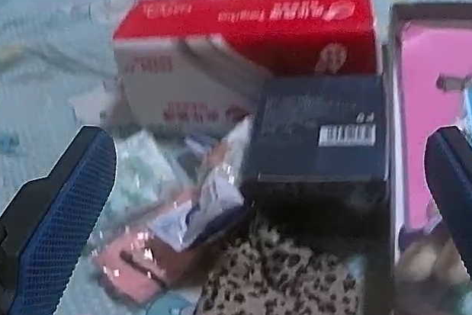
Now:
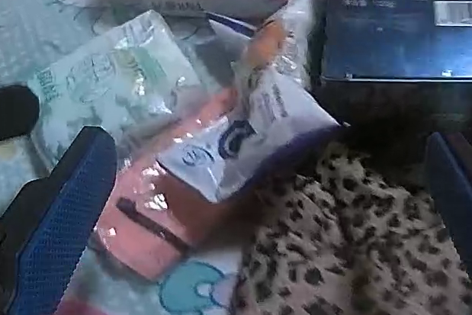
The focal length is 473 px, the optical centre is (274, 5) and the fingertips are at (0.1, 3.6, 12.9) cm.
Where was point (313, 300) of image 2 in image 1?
[237, 311]
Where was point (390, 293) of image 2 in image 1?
[290, 312]
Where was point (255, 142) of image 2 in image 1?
[201, 213]
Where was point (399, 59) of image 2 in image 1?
[291, 166]
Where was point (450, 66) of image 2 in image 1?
[325, 170]
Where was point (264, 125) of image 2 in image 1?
[206, 203]
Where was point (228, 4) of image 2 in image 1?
[198, 127]
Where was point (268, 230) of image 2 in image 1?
[215, 271]
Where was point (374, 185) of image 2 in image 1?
[285, 246]
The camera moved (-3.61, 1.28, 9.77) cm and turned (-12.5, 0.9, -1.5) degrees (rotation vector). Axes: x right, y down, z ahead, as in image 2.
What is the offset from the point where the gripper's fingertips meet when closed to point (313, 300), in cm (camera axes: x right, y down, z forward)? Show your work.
Match in image 1: (237, 311)
Lens distortion: too large to triangulate
Estimated depth ≈ 12.3 cm
Right of the camera ≈ 1.2 cm
Down from the camera ≈ 9.0 cm
From the fingertips = (right, down, depth) - fingertips = (1.2, 9.0, 12.3) - (0.1, 3.6, 12.9) = (1.1, 5.4, -0.6) cm
Between the fingers? no
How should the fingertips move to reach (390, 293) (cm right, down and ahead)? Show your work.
Match in image 1: (290, 312)
Lens distortion: too large to triangulate
Estimated depth ≈ 12.9 cm
Right of the camera ≈ 3.8 cm
Down from the camera ≈ 9.3 cm
From the fingertips = (right, down, depth) - fingertips = (3.8, 9.3, 12.9) - (0.1, 3.6, 12.9) = (3.7, 5.7, 0.0) cm
Between the fingers? no
